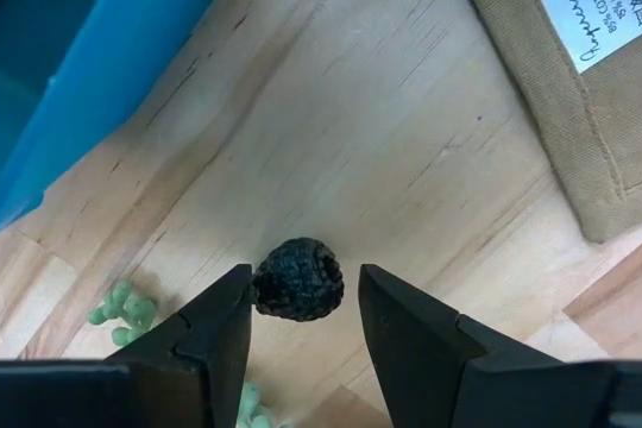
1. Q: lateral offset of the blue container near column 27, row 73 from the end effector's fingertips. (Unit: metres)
left by 0.075 metres
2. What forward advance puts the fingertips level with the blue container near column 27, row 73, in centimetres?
roughly 0.9 centimetres
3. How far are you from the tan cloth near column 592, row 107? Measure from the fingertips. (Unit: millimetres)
roughly 92 millimetres
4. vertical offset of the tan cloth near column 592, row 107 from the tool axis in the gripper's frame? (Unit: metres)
up by 0.048 metres
